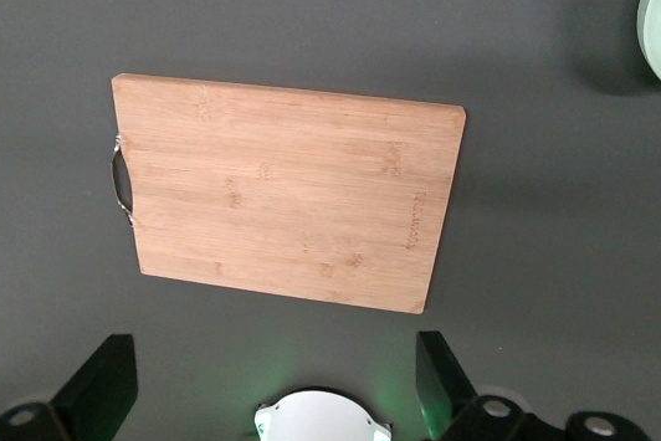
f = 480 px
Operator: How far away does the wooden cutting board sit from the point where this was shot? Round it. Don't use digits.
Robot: forty-nine centimetres
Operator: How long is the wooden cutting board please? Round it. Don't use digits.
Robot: thirty-five centimetres
